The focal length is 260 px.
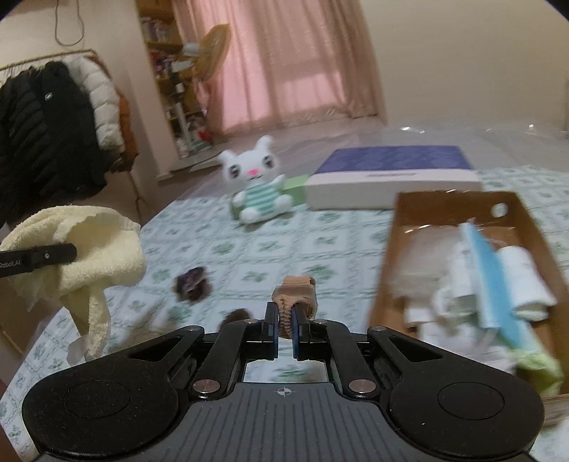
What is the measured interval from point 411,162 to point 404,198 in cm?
17.3

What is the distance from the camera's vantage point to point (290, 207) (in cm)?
54.7

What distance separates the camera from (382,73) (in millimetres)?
1007

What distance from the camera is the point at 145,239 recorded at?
2.077 feet

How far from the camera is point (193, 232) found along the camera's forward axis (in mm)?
606

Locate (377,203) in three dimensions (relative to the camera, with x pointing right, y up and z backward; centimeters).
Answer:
(17.8, 8.0, -48.1)

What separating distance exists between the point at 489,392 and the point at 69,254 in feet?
1.011

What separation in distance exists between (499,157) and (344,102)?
1.437 metres

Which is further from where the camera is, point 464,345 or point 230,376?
point 464,345

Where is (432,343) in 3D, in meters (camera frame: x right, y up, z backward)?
(0.144, -0.094, -0.216)

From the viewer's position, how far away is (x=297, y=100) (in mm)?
1838

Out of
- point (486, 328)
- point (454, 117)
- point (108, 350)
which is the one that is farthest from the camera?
point (454, 117)

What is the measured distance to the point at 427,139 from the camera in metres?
0.822

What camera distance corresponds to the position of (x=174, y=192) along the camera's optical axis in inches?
65.66

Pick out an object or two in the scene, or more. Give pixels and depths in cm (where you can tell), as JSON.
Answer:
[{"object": "tan scrunchie", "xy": [295, 290], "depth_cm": 15.7}, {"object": "white plush rabbit", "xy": [258, 188], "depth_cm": 53.6}, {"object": "blue-topped flat box", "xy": [391, 174], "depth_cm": 47.1}, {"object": "purple scrunchie", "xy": [192, 283], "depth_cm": 37.1}, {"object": "cardboard box", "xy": [402, 227]}, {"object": "patterned tablecloth", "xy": [249, 249], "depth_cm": 48.1}]

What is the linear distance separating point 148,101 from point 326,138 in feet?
4.169

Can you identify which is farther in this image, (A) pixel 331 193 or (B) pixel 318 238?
(A) pixel 331 193

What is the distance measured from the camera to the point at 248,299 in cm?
36.7
